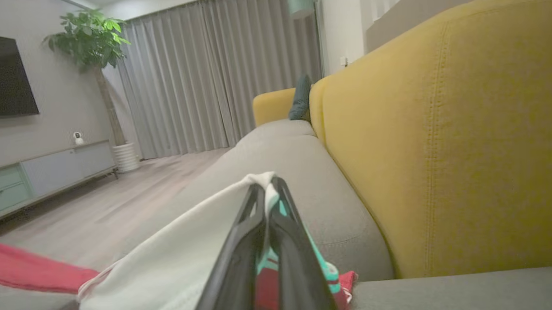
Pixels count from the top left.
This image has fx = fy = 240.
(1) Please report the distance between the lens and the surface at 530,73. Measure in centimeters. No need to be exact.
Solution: roughly 28 cm
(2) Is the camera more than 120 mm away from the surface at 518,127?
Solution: yes
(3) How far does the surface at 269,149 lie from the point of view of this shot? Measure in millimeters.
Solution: roughly 1130 mm
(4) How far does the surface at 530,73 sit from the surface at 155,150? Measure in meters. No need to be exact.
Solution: roughly 4.30 m
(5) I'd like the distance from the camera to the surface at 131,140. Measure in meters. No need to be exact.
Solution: roughly 3.62 m
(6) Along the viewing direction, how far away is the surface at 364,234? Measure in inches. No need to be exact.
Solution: roughly 17 in
